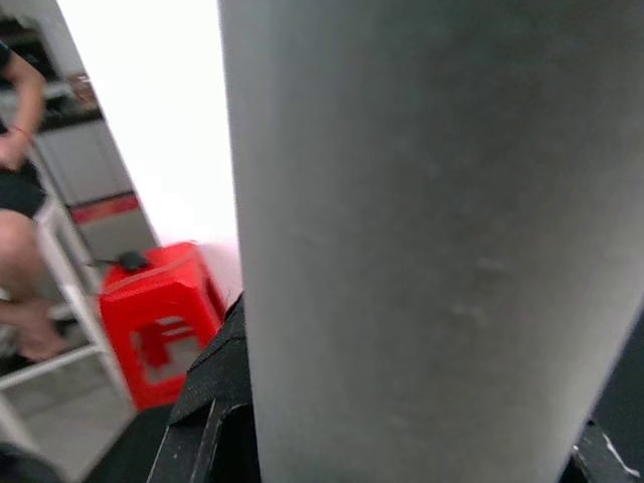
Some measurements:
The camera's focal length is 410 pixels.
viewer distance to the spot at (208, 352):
3.0 inches.
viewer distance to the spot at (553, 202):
1.6 inches.
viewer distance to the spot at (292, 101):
1.6 inches.
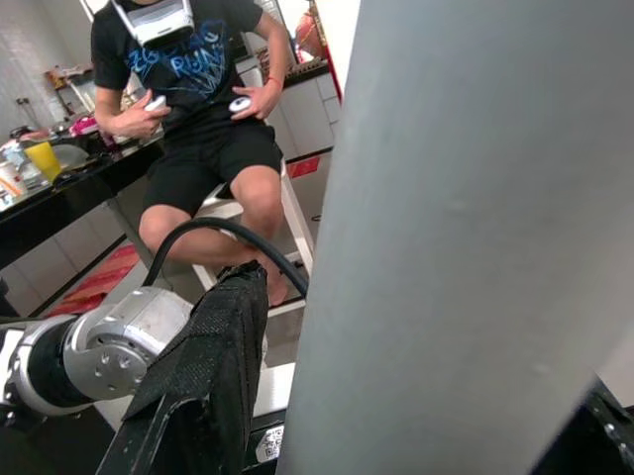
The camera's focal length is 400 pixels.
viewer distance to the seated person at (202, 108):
45.3 inches.
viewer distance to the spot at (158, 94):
44.0 inches.
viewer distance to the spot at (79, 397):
9.9 inches.
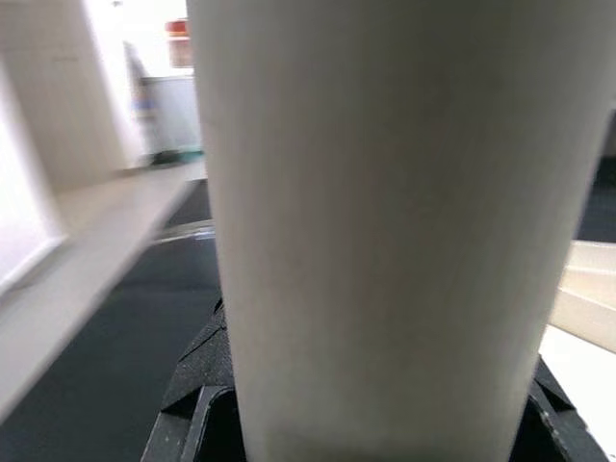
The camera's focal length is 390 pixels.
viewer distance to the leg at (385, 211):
1.7 inches.
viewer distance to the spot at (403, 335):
2.0 inches.
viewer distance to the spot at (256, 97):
1.7 inches.
